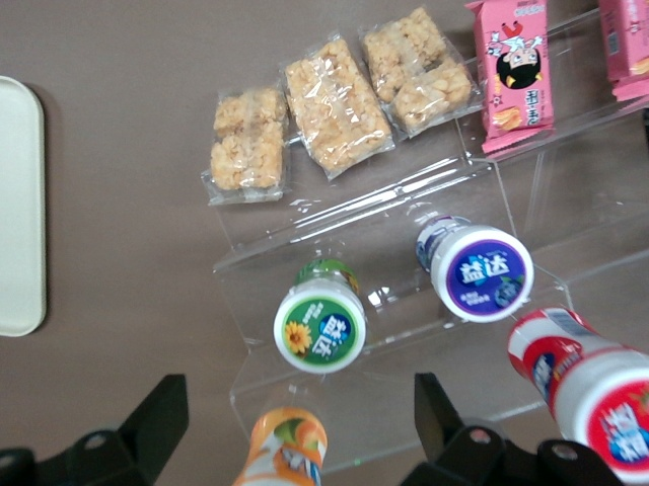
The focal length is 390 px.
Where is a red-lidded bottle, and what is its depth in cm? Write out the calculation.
Position in the image: (594, 391)
Edges: (560, 432), (624, 345)
Size in pixels = √((624 − 560)² + (432 − 345)²) = 108 px
True size ≈ 5.0 cm
Depth = focal length × true size / size in pixels = 390 × 5.0 / 108 = 18.1 cm
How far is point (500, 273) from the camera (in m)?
0.219
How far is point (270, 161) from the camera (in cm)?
32.9
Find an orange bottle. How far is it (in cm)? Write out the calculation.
Position in the image: (285, 449)
Edges: (249, 446), (327, 446)
Size in pixels = 327 − 249 = 78 px
True size ≈ 4.9 cm
Depth = focal length × true size / size in pixels = 390 × 4.9 / 78 = 24.5 cm
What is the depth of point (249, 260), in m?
0.402
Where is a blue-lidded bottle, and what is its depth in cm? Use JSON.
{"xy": [475, 271], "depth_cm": 21.9}
